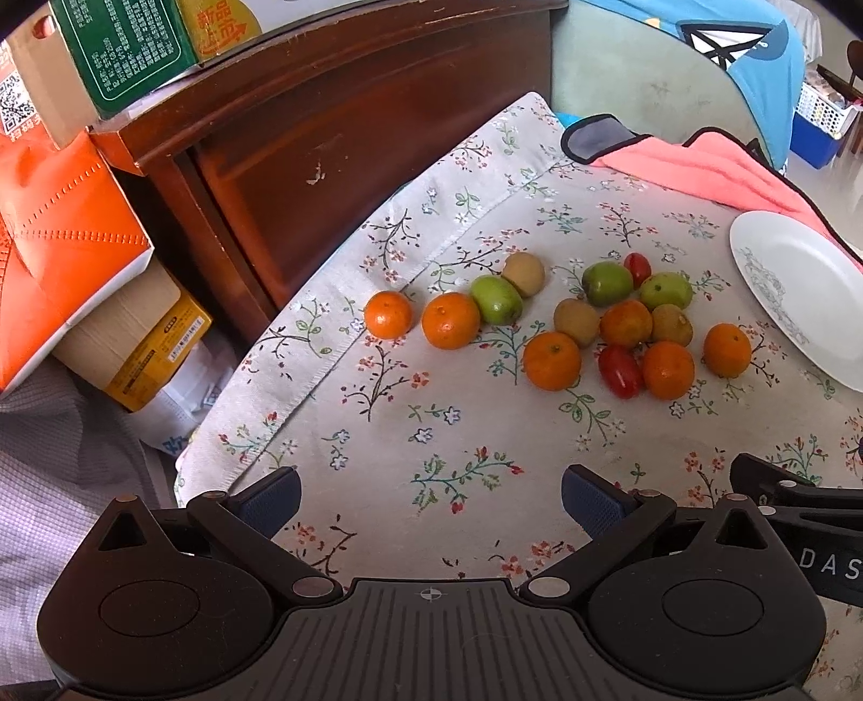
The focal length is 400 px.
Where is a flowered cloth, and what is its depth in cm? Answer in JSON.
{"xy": [430, 458], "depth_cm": 20.8}
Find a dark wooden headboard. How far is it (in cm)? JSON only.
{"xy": [271, 152], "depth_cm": 19.7}
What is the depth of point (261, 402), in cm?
22.7
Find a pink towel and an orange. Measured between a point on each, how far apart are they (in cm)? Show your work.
Pink towel: pixel (708, 169), depth ≈ 29.4 cm
Orange: pixel (553, 356), depth ≈ 20.3 cm
Difference in the image plane ≈ 28.8 cm
Depth difference = 29.4 - 20.3 = 9.1 cm
Total distance = √(difference in the image plane² + depth difference²) = √(28.8² + 9.1²) = 30.2 cm
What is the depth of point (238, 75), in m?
0.140
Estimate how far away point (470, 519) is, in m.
0.188
